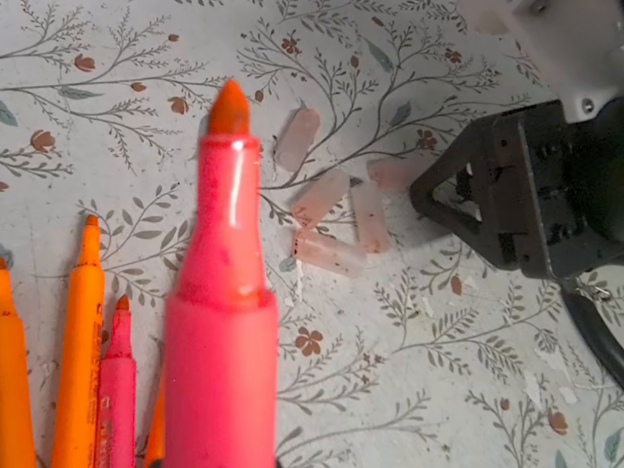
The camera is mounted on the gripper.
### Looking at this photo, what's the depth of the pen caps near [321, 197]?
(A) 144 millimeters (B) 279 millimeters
B

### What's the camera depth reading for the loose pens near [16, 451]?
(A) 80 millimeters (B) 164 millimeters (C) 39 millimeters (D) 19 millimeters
B

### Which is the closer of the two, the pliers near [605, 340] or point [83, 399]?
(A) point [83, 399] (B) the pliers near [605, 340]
A

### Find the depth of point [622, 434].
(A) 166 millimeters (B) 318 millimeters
B

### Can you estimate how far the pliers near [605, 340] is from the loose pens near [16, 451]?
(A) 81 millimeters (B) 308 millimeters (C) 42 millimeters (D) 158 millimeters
B

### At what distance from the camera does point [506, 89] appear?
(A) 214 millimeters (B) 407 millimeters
B

